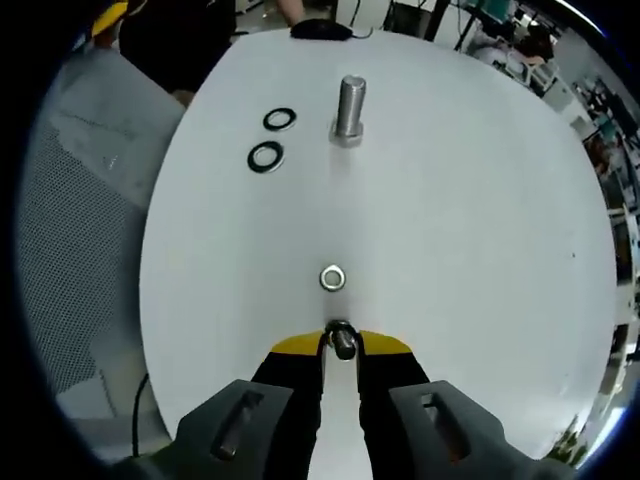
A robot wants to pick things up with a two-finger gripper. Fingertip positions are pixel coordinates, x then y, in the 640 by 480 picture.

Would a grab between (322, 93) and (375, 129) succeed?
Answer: Yes

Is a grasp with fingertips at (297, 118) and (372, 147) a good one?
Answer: No

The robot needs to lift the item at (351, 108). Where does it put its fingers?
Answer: [[321, 108], [378, 111]]

